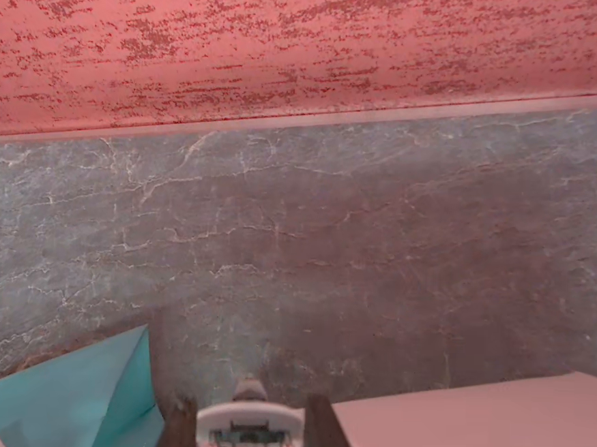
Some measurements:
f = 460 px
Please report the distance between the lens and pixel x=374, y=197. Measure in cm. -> 44.9 cm.
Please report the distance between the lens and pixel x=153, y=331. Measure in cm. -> 43.1 cm.
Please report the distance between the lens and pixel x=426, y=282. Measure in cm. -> 40.2 cm.
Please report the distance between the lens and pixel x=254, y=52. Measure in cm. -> 46.3 cm.
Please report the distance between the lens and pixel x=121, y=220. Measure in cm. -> 50.3 cm.
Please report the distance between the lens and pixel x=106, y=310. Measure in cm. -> 45.2 cm.
